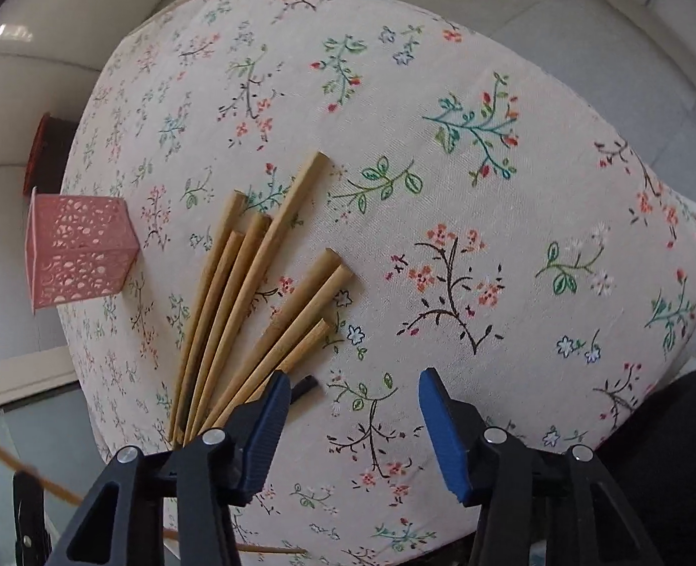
Taking the point at (x=490, y=194) as the reference, the point at (x=153, y=254) is farther away by 9.5 centimetres.
From where the picture was taken, the point at (x=131, y=502) is about 4.4 centimetres away.
Seen from the camera, the point at (x=449, y=289) lies at a depth of 12.6 centimetres.
Between the point at (x=366, y=253) and the point at (x=556, y=321), the more distant from the lens is the point at (x=366, y=253).
Seen from the camera, the point at (x=467, y=336) lies at a depth of 12.4 centimetres.
A straight line from the point at (x=153, y=254) to the point at (x=467, y=336) would be 22.9 centimetres long.
